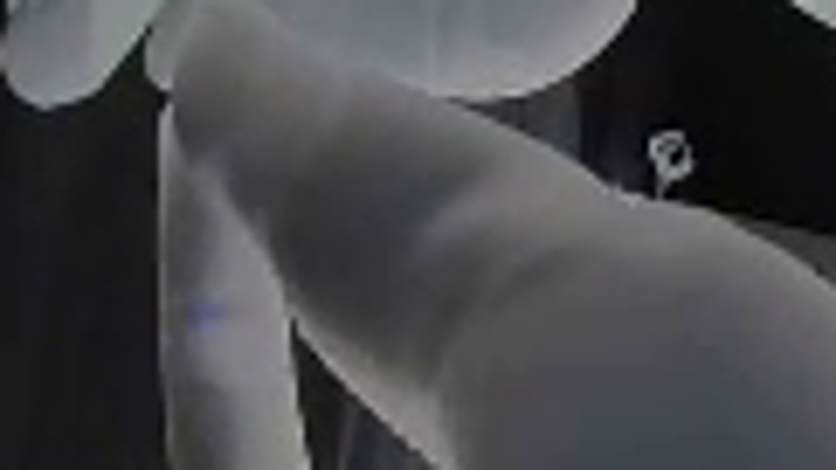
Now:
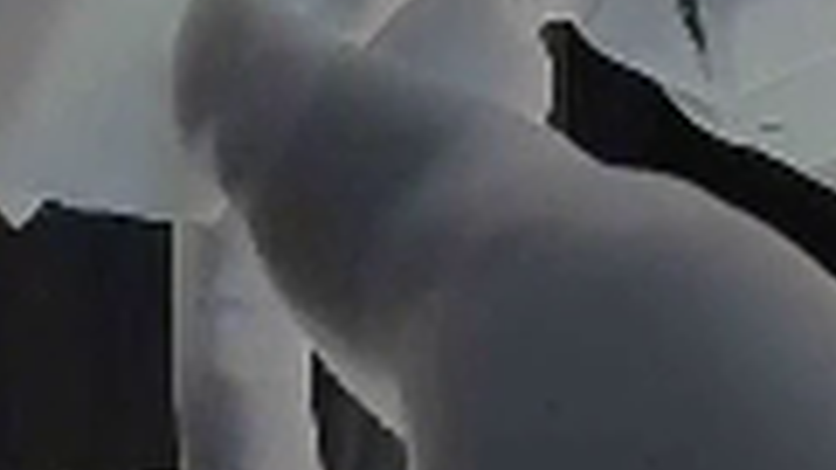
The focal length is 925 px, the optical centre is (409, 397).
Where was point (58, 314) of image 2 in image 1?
[78, 210]
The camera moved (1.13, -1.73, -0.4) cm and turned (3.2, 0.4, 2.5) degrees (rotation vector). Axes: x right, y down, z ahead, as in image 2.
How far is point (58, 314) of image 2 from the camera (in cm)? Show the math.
In image 1: (78, 210)
Lens distortion: too large to triangulate
Depth ≈ 83.2 cm
